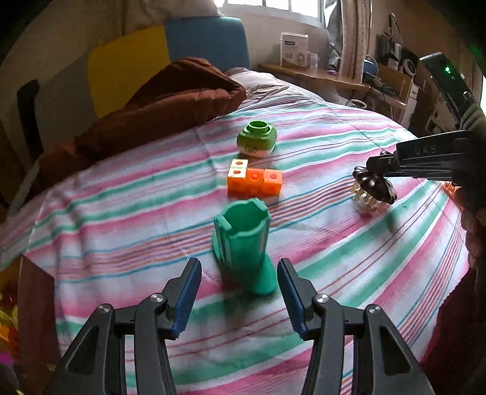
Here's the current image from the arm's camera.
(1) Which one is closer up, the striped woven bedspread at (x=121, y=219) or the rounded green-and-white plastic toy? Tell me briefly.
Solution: Pretty sure it's the striped woven bedspread.
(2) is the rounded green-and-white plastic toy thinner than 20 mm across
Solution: no
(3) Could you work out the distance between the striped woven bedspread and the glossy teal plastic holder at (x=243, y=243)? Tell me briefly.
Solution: Approximately 157 mm.
